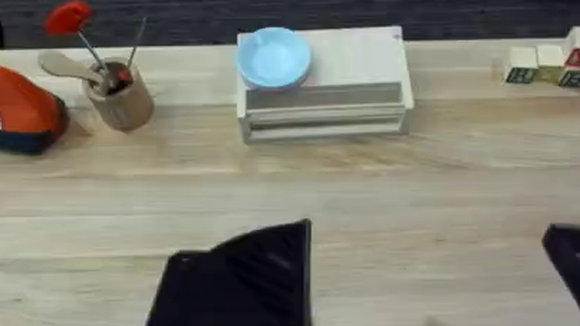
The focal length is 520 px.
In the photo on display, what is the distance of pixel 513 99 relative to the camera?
23.82 inches

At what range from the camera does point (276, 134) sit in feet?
1.928

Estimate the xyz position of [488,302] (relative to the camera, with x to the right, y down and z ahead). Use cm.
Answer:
(19.4, 13.5, 49.5)

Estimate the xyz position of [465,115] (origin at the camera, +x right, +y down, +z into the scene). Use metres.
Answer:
(0.203, -0.054, 0.598)

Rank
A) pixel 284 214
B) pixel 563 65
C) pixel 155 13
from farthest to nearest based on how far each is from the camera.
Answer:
pixel 155 13
pixel 563 65
pixel 284 214

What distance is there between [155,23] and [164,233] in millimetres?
1483

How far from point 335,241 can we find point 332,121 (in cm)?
13.9

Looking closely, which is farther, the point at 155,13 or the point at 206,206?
the point at 155,13

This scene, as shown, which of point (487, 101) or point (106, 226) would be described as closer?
point (106, 226)

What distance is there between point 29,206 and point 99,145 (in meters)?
0.097

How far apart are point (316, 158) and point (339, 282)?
0.467ft

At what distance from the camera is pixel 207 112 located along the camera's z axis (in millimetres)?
619

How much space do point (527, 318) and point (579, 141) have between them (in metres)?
0.217

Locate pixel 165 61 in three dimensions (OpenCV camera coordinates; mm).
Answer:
(-152, -125, 658)

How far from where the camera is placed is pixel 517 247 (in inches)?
20.45

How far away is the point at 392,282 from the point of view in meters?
0.509

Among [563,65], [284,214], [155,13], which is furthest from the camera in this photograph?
[155,13]

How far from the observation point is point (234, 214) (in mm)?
554

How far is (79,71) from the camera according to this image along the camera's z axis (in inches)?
22.03

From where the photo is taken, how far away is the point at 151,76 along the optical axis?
2.123ft

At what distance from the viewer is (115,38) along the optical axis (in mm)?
1862

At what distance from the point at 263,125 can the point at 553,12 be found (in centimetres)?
161.3

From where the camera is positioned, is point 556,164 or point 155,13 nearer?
point 556,164
